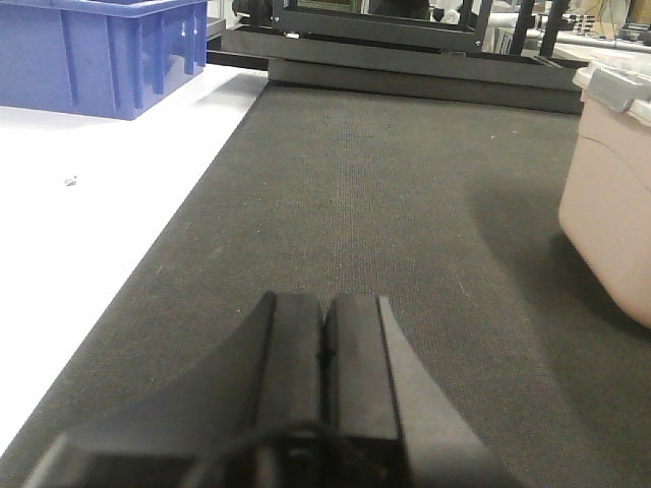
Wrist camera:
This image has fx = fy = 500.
From the camera, how far is the white bin at (610, 203), in m?
Answer:
0.374 metres
Is the surface at (115, 428) located more distant from the camera compared to the white strip at (92, 234)? Return a boolean.
Answer:
False
The surface at (619, 104) is how far from the camera, in m?
Answer:
0.358 metres
